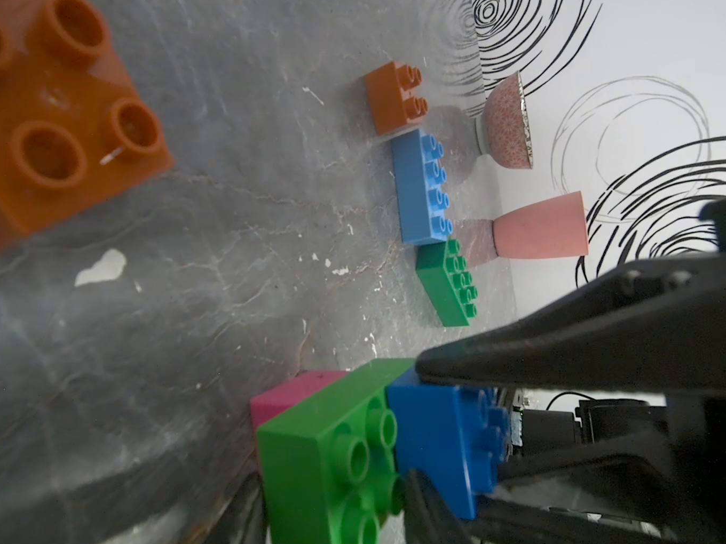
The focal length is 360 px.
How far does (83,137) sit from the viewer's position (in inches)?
2.24

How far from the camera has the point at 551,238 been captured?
0.477 meters

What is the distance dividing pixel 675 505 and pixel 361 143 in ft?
0.577

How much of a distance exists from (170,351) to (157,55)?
7.4cm

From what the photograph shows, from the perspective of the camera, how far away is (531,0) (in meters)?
0.615

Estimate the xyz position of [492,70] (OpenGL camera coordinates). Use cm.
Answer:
(22.2, 32.9, -65.3)

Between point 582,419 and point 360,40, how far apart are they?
381mm

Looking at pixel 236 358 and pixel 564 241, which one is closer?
pixel 236 358

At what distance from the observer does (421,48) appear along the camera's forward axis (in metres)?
0.324

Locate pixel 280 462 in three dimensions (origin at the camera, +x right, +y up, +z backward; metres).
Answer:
(-0.019, -0.040, -0.078)

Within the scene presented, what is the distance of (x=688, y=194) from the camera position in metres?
0.567

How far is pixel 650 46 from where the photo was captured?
0.560 meters

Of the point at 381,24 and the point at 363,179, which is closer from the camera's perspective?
the point at 363,179

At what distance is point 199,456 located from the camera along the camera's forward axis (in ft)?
0.292

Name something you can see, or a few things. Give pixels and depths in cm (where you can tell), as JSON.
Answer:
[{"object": "pink brick", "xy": [294, 397]}, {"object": "long blue brick", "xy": [422, 186], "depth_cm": 22.4}, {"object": "square green brick", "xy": [323, 442], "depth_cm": 7.6}, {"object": "long green brick", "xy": [446, 281], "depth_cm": 24.6}]

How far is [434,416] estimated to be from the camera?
9.5cm

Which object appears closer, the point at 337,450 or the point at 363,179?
the point at 337,450

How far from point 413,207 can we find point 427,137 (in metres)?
0.041
